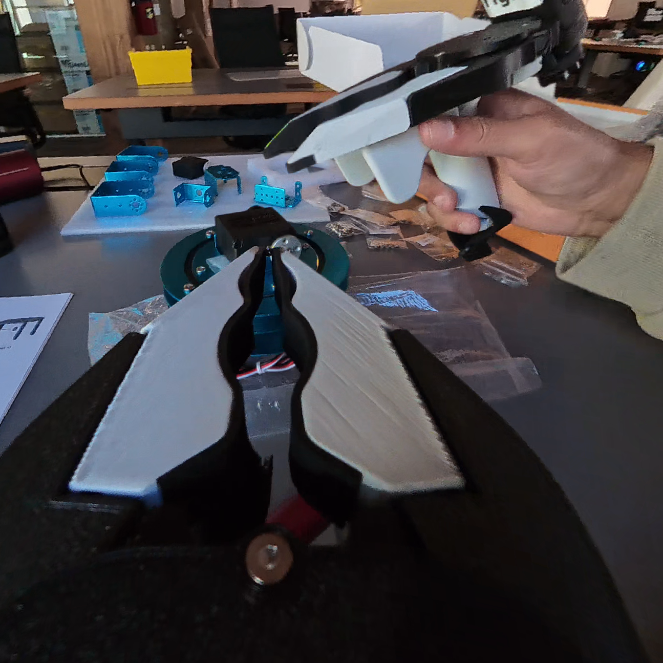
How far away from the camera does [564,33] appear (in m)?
0.24

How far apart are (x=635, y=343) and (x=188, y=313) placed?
1.142ft

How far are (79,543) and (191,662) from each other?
0.02m

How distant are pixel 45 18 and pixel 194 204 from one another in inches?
168.13

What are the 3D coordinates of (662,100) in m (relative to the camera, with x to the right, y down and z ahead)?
(0.388, -0.281, 0.527)

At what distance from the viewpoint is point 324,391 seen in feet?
0.27

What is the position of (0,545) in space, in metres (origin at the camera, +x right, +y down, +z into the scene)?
(-0.045, 0.029, 0.053)

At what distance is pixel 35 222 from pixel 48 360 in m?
0.28

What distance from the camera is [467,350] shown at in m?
0.32

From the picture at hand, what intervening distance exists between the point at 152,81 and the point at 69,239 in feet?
3.99

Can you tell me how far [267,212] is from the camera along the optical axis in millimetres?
254

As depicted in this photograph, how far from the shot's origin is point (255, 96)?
3.806 feet

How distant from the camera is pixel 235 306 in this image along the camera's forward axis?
100mm

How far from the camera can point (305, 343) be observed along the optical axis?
99mm

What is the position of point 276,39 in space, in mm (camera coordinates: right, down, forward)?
(-310, -1604, 2079)

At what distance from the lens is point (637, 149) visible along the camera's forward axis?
0.26 m

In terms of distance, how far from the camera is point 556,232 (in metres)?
0.29
